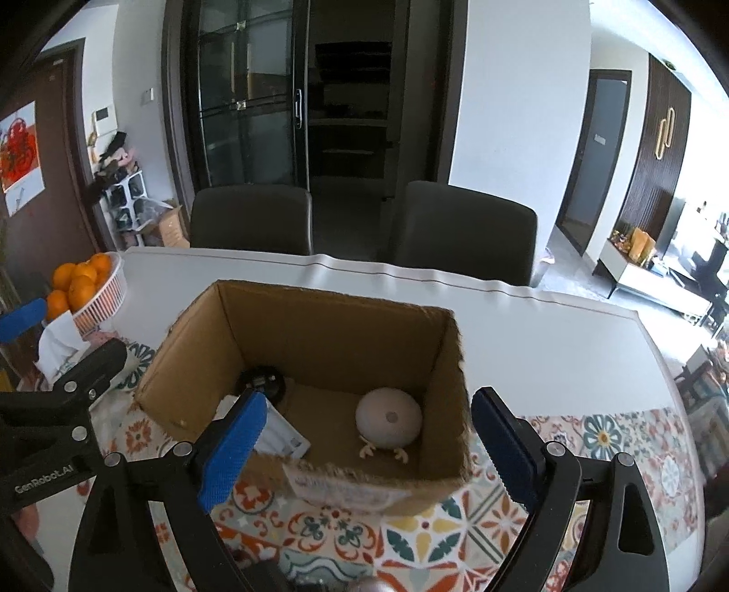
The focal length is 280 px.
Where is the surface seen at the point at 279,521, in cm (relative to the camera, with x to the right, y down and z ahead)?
(-9.0, 21.1, 21.7)

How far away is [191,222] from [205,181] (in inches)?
42.97

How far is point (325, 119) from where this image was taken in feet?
8.283

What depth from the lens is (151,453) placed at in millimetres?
241

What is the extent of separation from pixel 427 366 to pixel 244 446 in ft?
0.708

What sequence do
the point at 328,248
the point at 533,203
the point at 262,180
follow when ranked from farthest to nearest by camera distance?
the point at 328,248 > the point at 262,180 > the point at 533,203

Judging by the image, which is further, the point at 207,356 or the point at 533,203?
the point at 533,203

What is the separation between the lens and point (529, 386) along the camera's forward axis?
0.347m

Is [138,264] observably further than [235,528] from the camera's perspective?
Yes

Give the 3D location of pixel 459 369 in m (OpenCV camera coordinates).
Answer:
(0.063, 0.039, 0.185)

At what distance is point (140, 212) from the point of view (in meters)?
1.266

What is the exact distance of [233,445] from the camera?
78 mm

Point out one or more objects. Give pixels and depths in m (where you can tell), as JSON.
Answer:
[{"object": "open cardboard box", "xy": [328, 319], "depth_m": 0.252}, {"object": "white slotted holder", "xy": [279, 435]}]

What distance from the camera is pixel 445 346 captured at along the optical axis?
236mm

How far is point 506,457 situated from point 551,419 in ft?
1.063

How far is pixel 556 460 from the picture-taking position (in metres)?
0.060

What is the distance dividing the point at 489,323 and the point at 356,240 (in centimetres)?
169.3

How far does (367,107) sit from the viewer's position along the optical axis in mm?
2438
